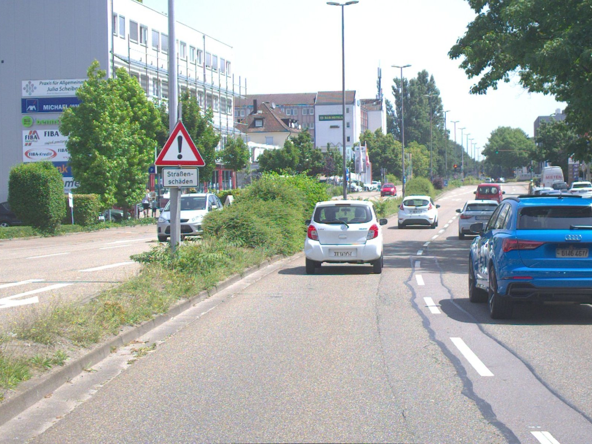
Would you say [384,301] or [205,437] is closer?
[205,437]

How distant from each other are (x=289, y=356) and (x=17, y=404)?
13.7ft

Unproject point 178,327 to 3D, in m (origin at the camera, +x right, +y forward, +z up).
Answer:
(-1.43, 15.43, -1.28)

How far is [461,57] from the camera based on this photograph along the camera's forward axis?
36.5m

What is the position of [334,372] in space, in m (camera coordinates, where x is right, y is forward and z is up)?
(0.35, 11.34, -1.34)

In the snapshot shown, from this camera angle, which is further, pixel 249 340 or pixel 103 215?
pixel 103 215

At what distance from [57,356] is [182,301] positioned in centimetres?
578

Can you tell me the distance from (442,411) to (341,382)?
156 cm

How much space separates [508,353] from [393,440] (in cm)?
495

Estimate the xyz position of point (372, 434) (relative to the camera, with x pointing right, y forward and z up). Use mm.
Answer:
(501, 8326, -1390)

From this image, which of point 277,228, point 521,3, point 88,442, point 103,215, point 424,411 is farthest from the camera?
point 103,215

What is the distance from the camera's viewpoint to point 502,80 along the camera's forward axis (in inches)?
1695

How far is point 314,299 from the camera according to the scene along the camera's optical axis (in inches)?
783

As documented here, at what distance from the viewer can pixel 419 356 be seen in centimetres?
1248

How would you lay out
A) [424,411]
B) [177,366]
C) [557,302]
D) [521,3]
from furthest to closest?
[521,3] > [557,302] > [177,366] > [424,411]

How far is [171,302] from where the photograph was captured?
53.7 ft

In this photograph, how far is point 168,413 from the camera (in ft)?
30.0

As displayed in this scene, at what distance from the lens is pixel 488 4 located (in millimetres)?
36389

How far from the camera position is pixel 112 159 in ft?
192

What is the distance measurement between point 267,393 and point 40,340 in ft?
7.89

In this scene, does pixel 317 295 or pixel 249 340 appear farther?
pixel 317 295

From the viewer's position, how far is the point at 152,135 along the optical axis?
63955 mm

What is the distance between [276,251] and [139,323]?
16455mm
